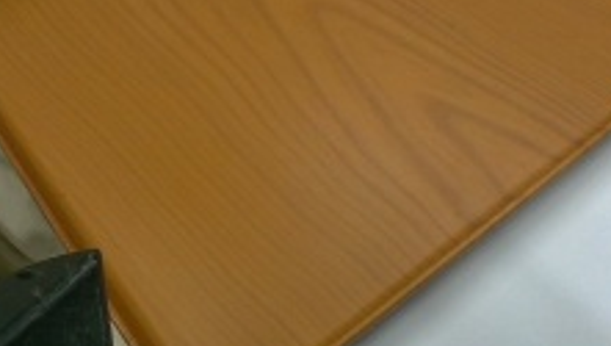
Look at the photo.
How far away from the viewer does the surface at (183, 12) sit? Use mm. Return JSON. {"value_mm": 297}
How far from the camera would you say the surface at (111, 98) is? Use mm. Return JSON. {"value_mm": 269}
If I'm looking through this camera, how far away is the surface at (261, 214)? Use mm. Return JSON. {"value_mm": 222}
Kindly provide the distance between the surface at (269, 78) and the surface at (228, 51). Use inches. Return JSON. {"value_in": 1.1}
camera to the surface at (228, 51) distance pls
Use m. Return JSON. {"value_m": 0.276}
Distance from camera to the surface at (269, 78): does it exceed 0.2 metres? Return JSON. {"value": true}
